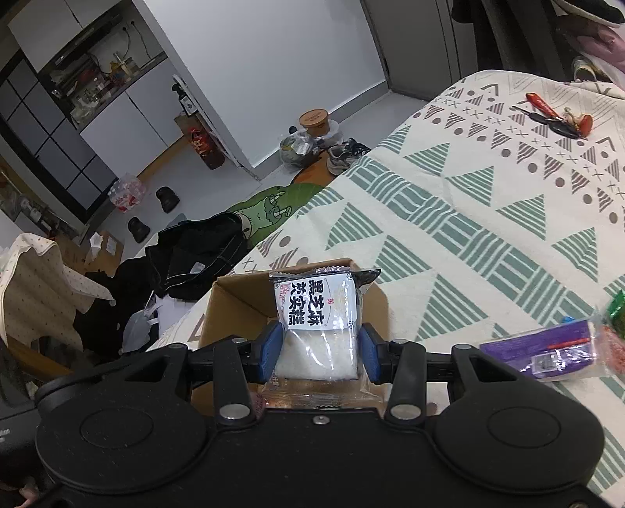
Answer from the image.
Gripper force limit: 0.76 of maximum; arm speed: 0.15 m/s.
[request] What's the distance to the box at <234, 301> from the camera position (cm)? Digits only.
[reply] 30.4
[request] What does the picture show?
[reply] A black gripper with blue pads is at a packet in front of an open box, in a cluttered room.
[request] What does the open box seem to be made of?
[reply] It seems to be made of cardboard.
[request] distance from camera to the point at <316, 301> (cm)? Digits only.
[reply] 13.6
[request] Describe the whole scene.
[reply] A black gripper with blue pads reaches toward a packet by an open box, next to a white cloth with green triangles. A purple packet and a red-handled tool lie on the cloth. Behind it are dark clothes, shoes on the floor, and a kitchen area with white cabinets.
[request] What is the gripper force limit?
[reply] 0.76 of maximum
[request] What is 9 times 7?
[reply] 63
